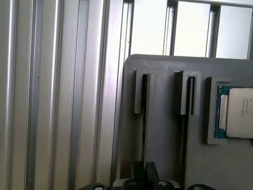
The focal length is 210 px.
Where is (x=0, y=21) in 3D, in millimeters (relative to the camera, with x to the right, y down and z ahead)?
(-112, -65, 186)

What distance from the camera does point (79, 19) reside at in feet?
0.628

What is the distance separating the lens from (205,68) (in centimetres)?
18.4

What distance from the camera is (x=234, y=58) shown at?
192mm

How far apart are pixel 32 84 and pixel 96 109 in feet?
0.207

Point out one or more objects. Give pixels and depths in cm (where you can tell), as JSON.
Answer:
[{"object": "like groove", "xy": [185, 126], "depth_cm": 17.1}, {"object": "ram", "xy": [144, 130]}, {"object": "CPU", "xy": [245, 111], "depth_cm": 17.1}]

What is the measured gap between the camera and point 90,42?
189 millimetres

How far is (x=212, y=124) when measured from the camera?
173 mm

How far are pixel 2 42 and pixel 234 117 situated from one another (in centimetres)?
21.2

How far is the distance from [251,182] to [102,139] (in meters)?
0.144

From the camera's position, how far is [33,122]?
0.189m

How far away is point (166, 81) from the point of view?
0.600 feet

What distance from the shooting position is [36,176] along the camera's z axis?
0.185 metres

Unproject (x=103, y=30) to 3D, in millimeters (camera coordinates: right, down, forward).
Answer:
(-21, -58, 191)

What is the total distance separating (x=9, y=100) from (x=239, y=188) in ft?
0.743
